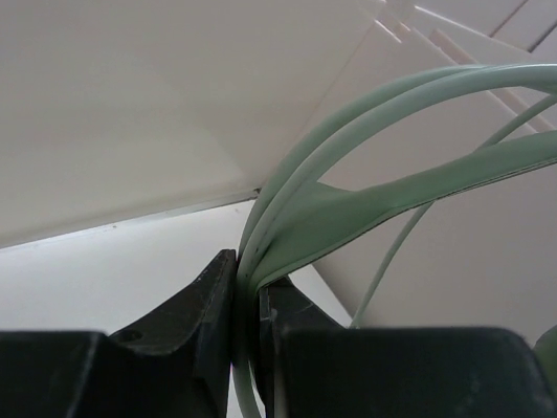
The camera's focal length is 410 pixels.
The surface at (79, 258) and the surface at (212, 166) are 33 centimetres apart.
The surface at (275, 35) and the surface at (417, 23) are 35 centimetres apart.
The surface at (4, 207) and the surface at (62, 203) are 9 centimetres apart.
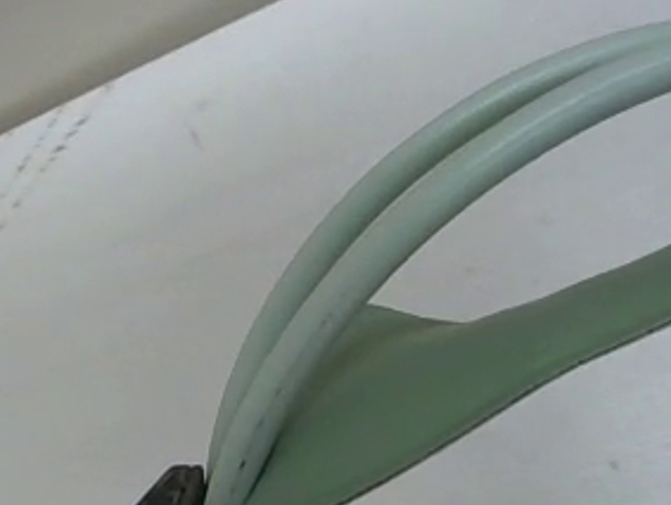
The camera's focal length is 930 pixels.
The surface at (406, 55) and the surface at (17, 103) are 26 centimetres apart.
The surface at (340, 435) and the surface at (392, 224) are 3 centimetres apart.
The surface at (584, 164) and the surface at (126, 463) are 30 centimetres apart.
